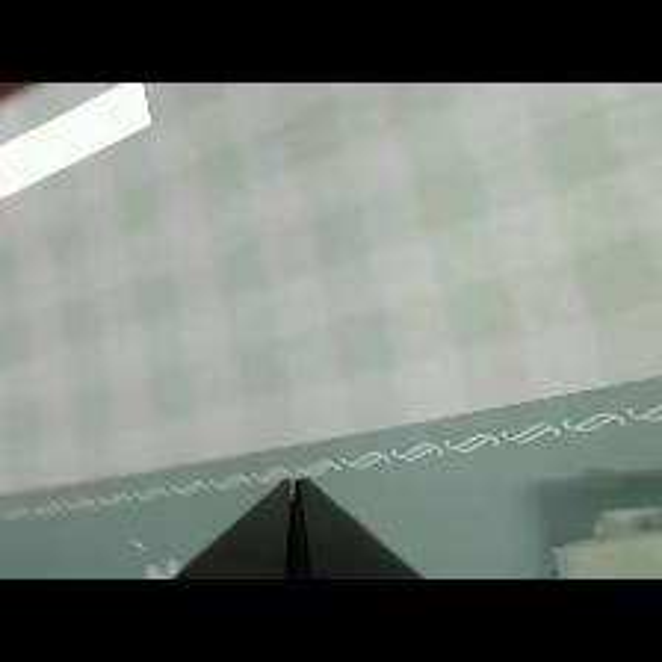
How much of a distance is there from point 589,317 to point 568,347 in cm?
2.0

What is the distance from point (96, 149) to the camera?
0.549 meters

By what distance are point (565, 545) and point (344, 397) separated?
0.158 meters

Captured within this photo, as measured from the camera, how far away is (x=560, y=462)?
0.389m

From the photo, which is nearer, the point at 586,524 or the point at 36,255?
the point at 586,524

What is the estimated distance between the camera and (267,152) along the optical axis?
48.5 centimetres

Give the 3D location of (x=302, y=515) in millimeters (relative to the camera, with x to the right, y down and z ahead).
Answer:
(4, 37, 168)

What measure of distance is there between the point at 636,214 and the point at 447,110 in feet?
0.428

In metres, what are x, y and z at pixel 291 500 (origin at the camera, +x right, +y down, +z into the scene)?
(0.001, 0.035, 0.177)

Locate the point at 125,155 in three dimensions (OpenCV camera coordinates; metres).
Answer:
(-0.129, -0.169, 0.540)

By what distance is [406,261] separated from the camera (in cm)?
43.9

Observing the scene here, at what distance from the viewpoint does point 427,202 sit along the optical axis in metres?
0.434

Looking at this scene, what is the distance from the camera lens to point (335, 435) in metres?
0.448

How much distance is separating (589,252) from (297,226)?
18.9cm

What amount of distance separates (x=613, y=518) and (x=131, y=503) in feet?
1.114

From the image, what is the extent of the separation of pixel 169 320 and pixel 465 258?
22.4cm

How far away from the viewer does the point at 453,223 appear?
427 mm

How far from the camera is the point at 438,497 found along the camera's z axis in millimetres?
415

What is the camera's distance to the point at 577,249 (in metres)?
0.396

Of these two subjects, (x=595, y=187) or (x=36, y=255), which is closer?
(x=595, y=187)
